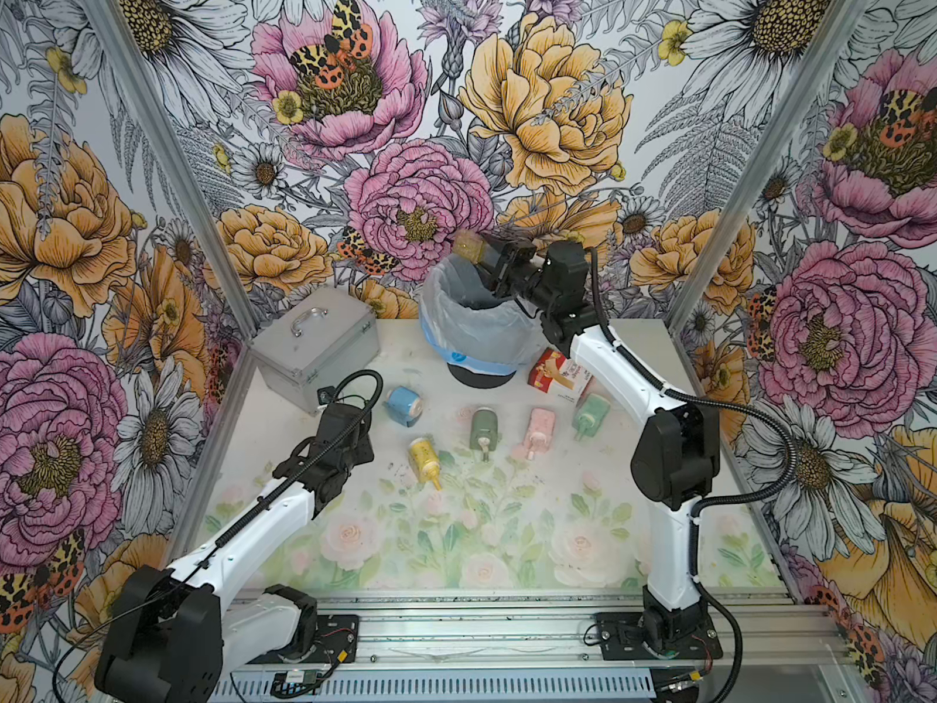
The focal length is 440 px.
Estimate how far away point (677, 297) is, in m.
1.220
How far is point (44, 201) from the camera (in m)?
0.627
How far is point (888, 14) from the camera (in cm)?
67.4
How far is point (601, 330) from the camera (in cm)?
65.3
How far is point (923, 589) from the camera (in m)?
0.631
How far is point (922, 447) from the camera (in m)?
0.629
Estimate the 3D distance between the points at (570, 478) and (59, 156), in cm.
104.1
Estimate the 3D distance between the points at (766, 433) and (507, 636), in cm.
67.1
